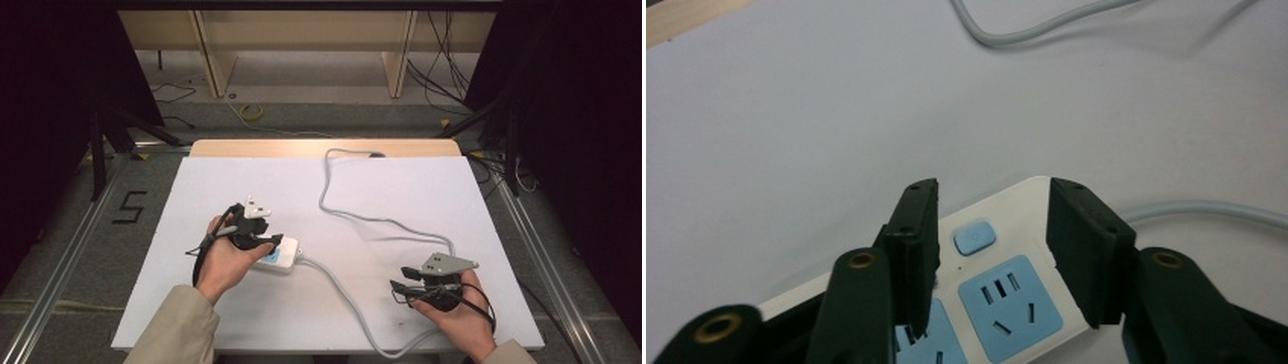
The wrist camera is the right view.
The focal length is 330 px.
A string stretched from pixel <668, 83> to the blue switch located at <975, 235> would measure 26cm.
A string stretched from pixel <867, 81> to pixel <1072, 107> would measure 14cm.
A string stretched from pixel <922, 89> to pixel <859, 181> would measure 8cm.
A string stretched from pixel <833, 190> to pixel <1093, 245> would measure 16cm.
Seen from the camera, the blue switch located at <975, 235> lies at a depth of 15cm.
Of pixel <833, 190> and pixel <922, 89>, the camera is closer to pixel <833, 190>.
The depth at pixel <859, 181> is 20cm.
